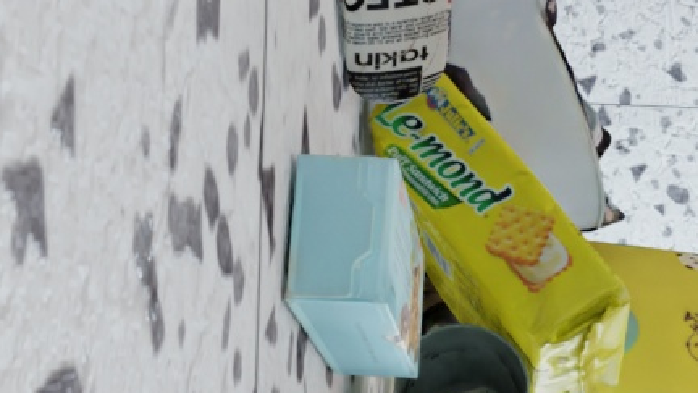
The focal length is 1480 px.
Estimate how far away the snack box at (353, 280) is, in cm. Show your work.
Edge pixels: (361, 156), (348, 375)
Real size ≈ 11.5 cm
Apparent size = √((361 − 348)² + (375 − 156)²) = 219 px
Distance = focal length × real size ÷ apparent size = 1480 × 11.5 ÷ 219 = 77.7 cm
